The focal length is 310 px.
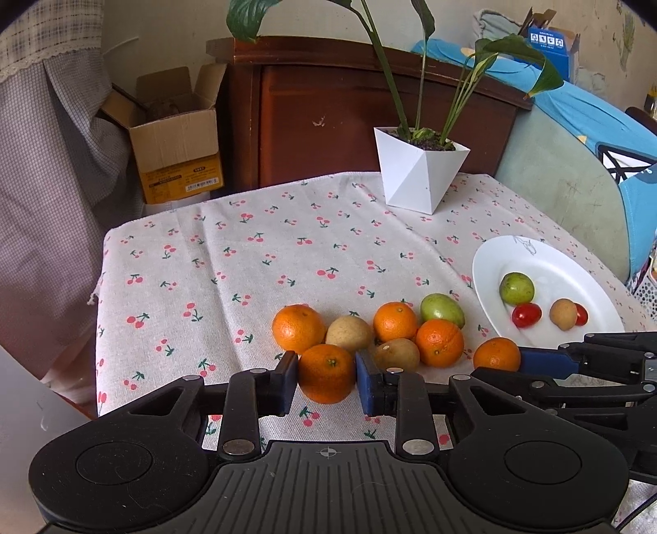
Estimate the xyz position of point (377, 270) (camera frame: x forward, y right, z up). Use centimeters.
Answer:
(26.0, 4.0, 1.2)

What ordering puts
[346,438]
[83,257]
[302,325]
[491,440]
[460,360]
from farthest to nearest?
[83,257] > [460,360] > [302,325] > [346,438] > [491,440]

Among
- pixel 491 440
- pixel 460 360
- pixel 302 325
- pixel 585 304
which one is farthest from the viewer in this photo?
pixel 585 304

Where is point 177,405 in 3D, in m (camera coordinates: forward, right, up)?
(0.074, -0.043, -0.034)

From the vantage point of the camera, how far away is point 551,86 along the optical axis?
0.435ft

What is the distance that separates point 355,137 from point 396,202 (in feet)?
0.307

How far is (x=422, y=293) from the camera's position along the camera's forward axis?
24.6 centimetres

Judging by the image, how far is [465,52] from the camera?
472 mm

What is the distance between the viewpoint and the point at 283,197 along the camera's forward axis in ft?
1.067

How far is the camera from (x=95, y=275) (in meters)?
0.323

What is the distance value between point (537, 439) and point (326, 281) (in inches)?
7.83

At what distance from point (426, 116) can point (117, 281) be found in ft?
1.315

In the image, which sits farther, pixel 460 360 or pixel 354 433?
pixel 460 360

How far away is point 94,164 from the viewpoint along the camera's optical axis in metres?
0.278

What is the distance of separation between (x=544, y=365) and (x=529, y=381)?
39mm

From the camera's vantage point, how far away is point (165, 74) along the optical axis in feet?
1.522

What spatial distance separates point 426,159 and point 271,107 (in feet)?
0.547

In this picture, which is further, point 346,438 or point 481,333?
point 481,333

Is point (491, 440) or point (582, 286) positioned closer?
point (491, 440)

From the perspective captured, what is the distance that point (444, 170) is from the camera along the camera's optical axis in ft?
1.007

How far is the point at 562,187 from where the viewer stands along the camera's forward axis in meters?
0.394

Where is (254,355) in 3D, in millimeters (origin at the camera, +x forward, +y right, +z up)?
(185, -48, -45)

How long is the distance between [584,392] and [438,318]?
0.110m
